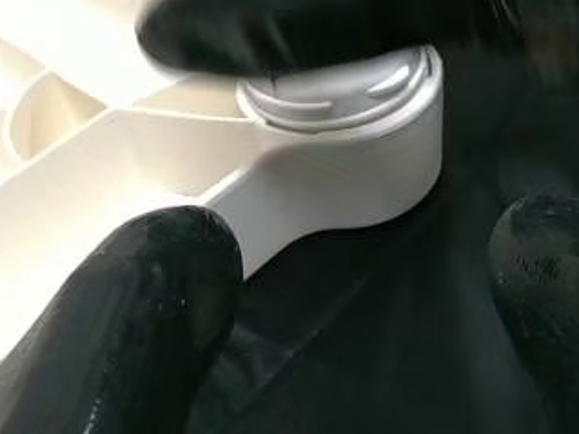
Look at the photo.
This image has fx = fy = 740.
(1) From the viewpoint of this shot, is the spot at (251, 411) under 15 centimeters away? Write 1 for yes and 0 for no.
Solution: 0
(2) How far is it from the spot at (135, 365) over to the spot at (561, 309)? Use a full sentence.
Solution: Taking depth into account, the spot at (135, 365) and the spot at (561, 309) are 4.4 centimeters apart.
(3) Range to the spot at (235, 106)? Use a full sentence.
Solution: The camera is separated from the spot at (235, 106) by 21.9 centimeters.
(4) Estimate depth: the spot at (135, 365). Use a full sentence.
Solution: The estimated depth of the spot at (135, 365) from the camera is 6.6 centimeters.
(5) Let me know the depth of the spot at (137, 345). Use a full sentence.
Solution: From the lens, the spot at (137, 345) is about 6.7 centimeters away.
